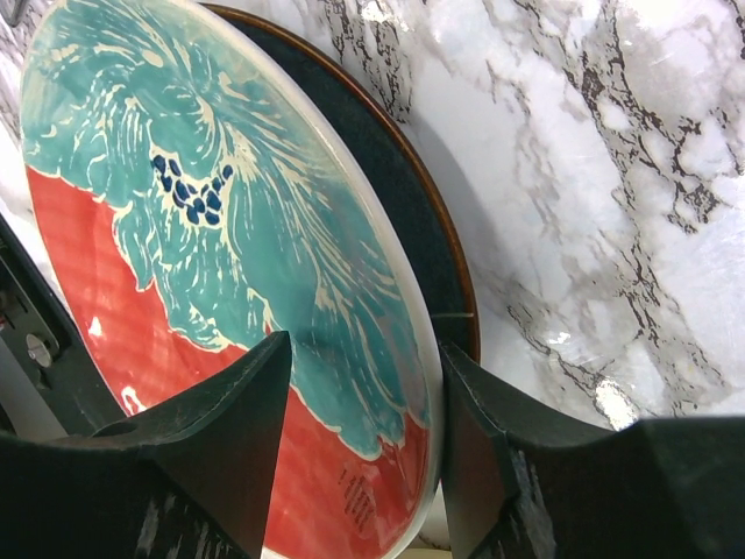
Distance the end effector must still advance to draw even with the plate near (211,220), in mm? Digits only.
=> 47
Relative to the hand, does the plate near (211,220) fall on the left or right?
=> left
